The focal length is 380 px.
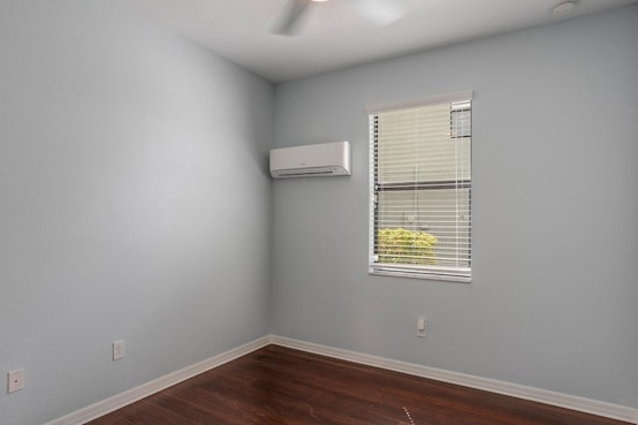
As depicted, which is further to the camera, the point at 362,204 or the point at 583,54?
the point at 362,204

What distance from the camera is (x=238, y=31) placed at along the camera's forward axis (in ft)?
9.24

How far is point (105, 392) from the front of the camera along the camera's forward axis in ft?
7.85

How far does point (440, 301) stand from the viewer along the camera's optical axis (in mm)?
2986

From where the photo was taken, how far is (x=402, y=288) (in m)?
3.15

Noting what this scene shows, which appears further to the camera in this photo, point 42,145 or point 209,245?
point 209,245

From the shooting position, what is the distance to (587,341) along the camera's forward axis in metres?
2.48

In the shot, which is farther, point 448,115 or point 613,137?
point 448,115

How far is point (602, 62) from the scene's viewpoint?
8.11 ft

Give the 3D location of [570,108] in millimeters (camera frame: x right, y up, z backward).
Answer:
(1689, 697, -2558)

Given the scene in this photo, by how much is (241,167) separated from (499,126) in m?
2.17

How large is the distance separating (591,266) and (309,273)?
2199 millimetres

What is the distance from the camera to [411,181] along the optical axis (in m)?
3.20

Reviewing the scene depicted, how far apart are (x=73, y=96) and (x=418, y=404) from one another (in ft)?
9.55

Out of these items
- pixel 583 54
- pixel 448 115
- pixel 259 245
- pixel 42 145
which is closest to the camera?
pixel 42 145

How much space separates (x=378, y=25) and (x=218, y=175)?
1731 millimetres

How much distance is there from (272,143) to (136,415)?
102 inches

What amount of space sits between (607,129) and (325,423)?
257 centimetres

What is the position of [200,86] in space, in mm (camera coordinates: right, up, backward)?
(-966, 1028, -3086)

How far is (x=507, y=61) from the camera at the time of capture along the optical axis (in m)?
2.78

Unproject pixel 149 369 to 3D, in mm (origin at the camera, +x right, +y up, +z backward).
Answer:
(-1200, -1105, -2674)

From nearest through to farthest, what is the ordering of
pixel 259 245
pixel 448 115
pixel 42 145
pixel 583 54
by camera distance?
pixel 42 145 < pixel 583 54 < pixel 448 115 < pixel 259 245

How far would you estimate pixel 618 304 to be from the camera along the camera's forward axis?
2410 mm
